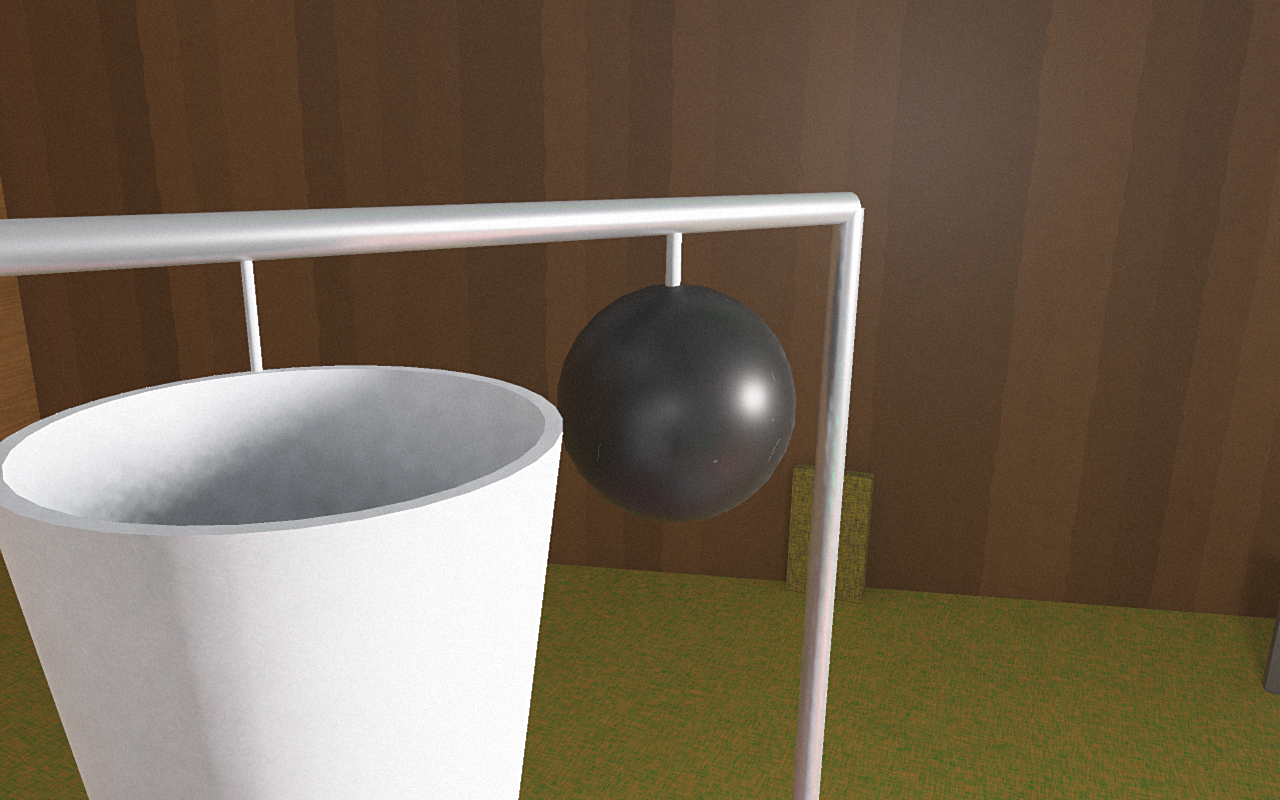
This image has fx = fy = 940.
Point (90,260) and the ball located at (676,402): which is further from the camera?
ball located at (676,402)
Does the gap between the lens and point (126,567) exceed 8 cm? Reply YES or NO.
YES
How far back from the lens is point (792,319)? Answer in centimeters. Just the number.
270.7
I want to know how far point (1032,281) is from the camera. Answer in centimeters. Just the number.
258.6
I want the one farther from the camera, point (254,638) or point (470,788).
point (470,788)
